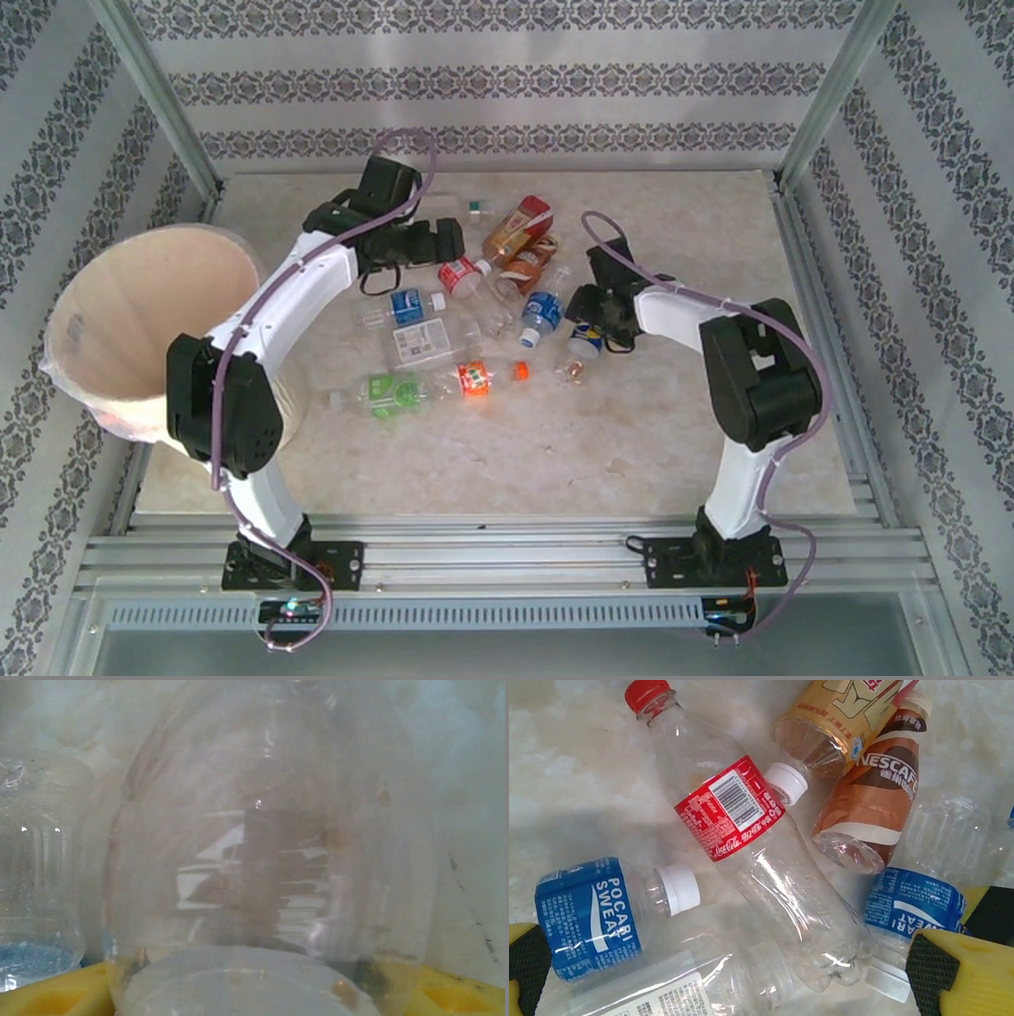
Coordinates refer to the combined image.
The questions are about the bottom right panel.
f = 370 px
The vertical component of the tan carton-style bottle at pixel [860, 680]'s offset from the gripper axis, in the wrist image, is 0.043 m up.
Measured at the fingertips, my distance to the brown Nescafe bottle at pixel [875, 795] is 0.196 m.
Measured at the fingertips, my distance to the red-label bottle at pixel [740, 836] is 0.131 m.
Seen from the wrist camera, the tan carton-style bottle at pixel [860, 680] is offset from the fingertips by 0.093 m right.
